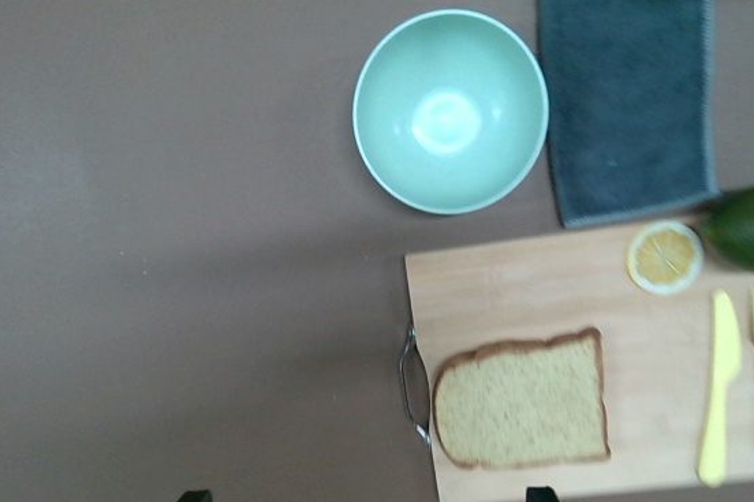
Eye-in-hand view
1. Answer right or left: which side of the gripper is the green bowl at (450, 113) on in the image?
right
2. The lemon slice doesn't move. Which direction in the frame, up or down, does the green bowl at (450, 113) have to travel to reach it?
down
3. In the displayed image, does the cutting board at (547, 287) lie down or up relative to the green bowl at (450, 113)?
down
4. If the robot's other arm moved the lemon slice into line with this gripper, toward which side of the image would it move it?
left
5. Image-frame direction for moving the cutting board at (547, 287) into line with the gripper: left or right?
left
